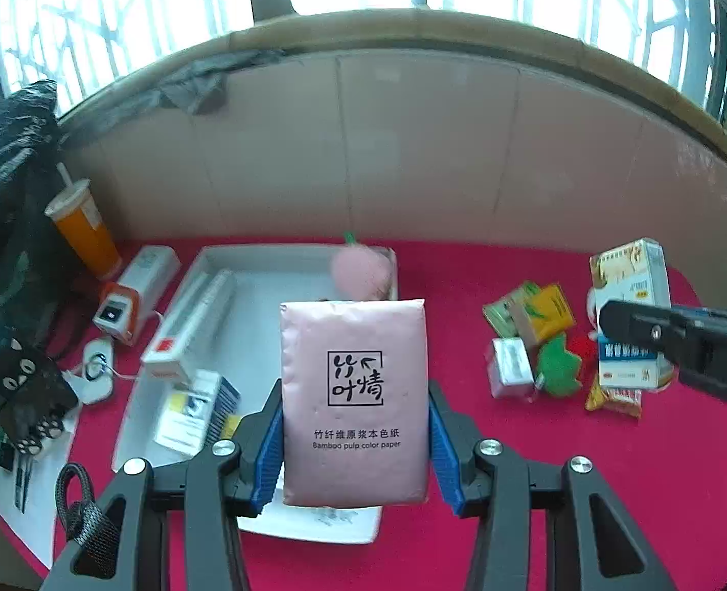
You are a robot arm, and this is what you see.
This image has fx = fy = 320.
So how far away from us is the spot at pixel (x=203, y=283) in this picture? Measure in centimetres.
Roughly 35.3 centimetres.
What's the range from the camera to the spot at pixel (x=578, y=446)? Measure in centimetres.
Roughly 23.3 centimetres.
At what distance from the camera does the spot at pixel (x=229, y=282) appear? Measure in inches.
Roughly 14.4 inches.
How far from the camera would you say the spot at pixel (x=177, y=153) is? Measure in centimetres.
Roughly 35.2 centimetres.
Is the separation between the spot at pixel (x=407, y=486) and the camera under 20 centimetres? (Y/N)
Y.
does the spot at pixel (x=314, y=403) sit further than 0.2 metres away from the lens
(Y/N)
N.
